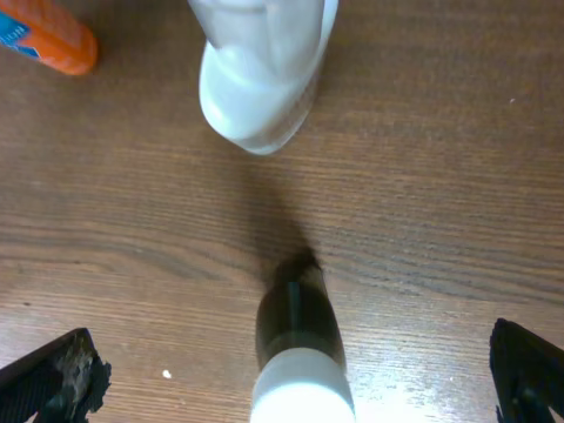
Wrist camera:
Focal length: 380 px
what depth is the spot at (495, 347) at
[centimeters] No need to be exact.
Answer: 9
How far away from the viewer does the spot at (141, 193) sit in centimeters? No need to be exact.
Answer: 21
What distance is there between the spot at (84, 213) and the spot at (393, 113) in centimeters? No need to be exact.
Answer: 18
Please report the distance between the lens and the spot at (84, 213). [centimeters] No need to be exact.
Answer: 22
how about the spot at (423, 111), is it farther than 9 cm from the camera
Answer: Yes.
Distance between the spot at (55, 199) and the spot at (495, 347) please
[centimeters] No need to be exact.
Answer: 22
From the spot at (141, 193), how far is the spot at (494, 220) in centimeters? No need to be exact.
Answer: 19
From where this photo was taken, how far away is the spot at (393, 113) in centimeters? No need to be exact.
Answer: 20
